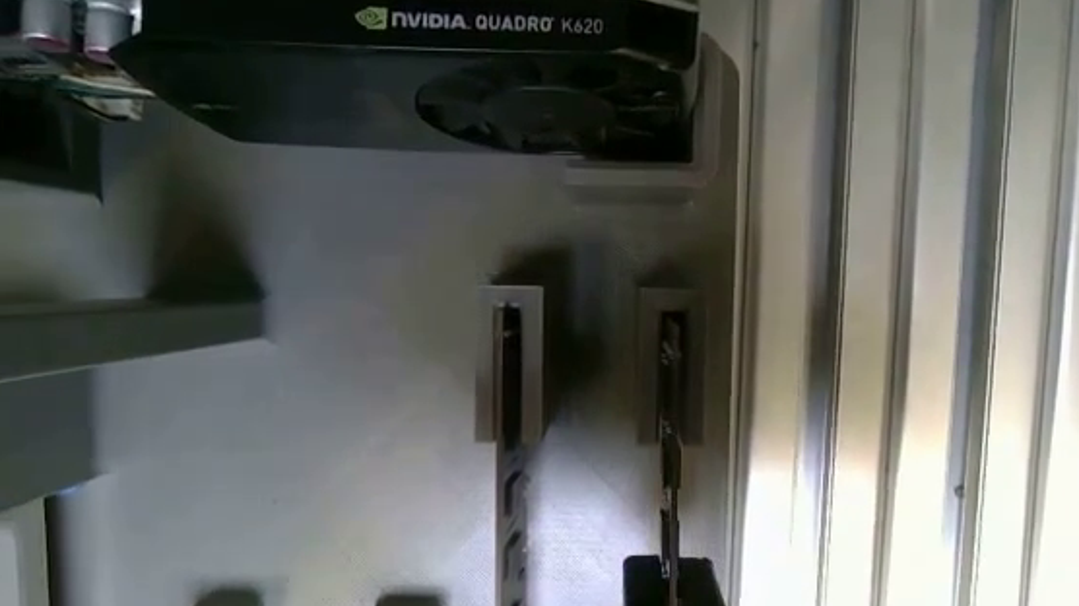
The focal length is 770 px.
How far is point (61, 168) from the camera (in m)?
0.177
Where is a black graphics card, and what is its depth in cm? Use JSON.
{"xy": [565, 70], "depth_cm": 11.9}
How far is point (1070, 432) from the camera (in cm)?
19.8
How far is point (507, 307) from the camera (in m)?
0.166
